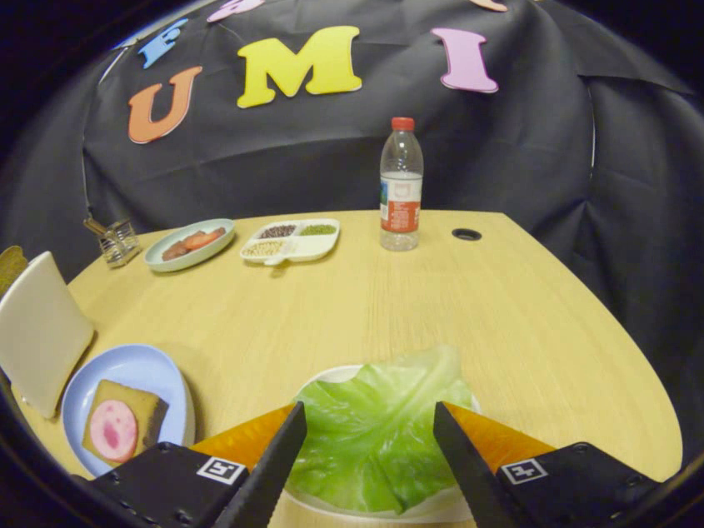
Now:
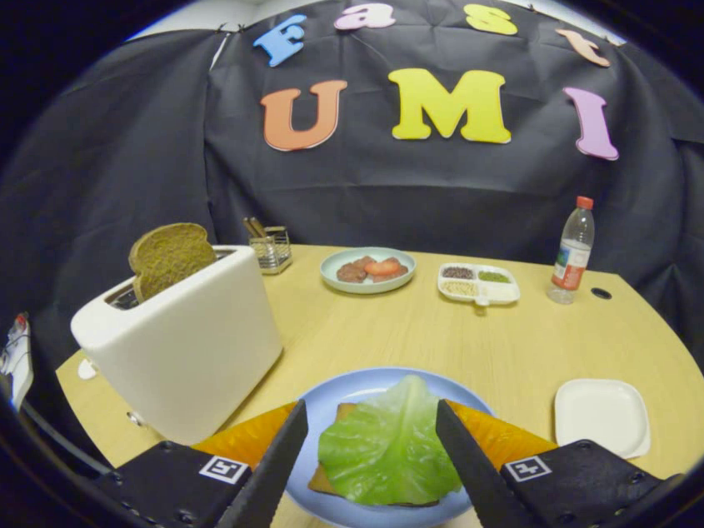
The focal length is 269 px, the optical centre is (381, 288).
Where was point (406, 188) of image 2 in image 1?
[249, 154]
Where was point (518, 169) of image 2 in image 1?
[369, 113]
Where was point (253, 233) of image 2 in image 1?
[95, 231]
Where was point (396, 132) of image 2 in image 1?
[241, 101]
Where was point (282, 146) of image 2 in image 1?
[142, 139]
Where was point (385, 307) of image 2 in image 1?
[187, 281]
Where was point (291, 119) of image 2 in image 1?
[150, 112]
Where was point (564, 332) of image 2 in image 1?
[381, 286]
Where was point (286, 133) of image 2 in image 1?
[145, 126]
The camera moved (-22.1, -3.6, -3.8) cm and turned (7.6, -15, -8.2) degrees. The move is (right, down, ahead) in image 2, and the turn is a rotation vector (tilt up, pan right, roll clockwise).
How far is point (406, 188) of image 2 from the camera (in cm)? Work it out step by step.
Same point in image 1: (249, 154)
Lens distortion: too large to triangulate
Depth ~ 77.4 cm
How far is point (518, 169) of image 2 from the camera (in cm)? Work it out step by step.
Same point in image 1: (369, 113)
Lens distortion: too large to triangulate
Depth ~ 65.6 cm
